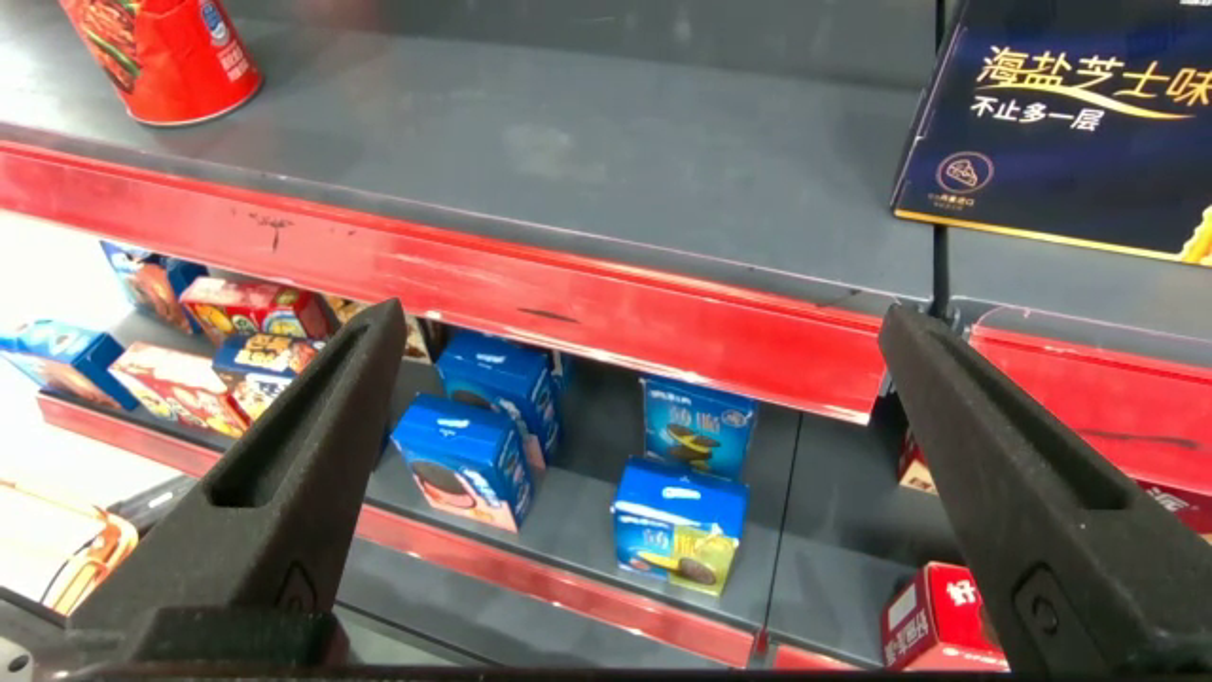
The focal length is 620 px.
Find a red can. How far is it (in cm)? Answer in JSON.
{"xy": [165, 46], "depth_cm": 29.3}
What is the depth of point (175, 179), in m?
0.296
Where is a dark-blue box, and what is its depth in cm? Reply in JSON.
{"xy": [678, 508], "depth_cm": 49.4}
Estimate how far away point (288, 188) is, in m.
0.291
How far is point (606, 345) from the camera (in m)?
0.271
